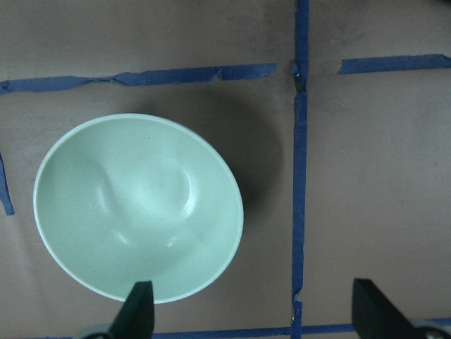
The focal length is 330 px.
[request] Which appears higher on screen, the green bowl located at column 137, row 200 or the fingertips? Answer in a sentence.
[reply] In the photo, the green bowl located at column 137, row 200 appears higher than the fingertips.
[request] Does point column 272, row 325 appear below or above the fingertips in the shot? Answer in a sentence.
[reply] Point column 272, row 325 appears below the fingertips in the shot.
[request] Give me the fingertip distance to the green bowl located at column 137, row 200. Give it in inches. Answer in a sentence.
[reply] From the end effector fingertips to the green bowl located at column 137, row 200 it is 5.4 in.
